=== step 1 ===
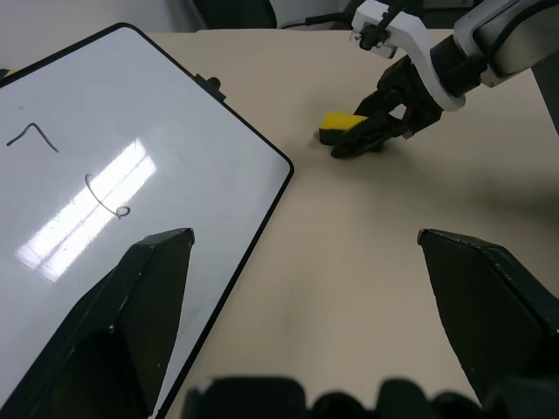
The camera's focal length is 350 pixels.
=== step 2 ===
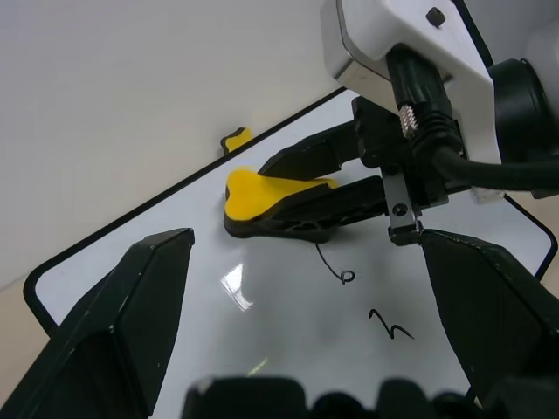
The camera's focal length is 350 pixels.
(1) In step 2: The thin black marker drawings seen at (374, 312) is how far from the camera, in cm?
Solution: 18.4 centimeters.
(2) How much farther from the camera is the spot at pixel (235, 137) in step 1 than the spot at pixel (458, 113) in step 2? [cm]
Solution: 20.2 centimeters.
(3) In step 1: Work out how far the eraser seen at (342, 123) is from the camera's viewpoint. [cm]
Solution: 35.7 centimeters.
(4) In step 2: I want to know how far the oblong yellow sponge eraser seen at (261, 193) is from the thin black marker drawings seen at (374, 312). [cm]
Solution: 8.8 centimeters.
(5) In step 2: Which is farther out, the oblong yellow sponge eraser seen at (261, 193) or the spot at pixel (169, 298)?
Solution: The oblong yellow sponge eraser seen at (261, 193).
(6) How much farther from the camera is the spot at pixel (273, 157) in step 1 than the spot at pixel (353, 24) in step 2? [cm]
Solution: 24.4 centimeters.
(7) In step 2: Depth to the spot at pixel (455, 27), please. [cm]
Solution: 11.1 centimeters.
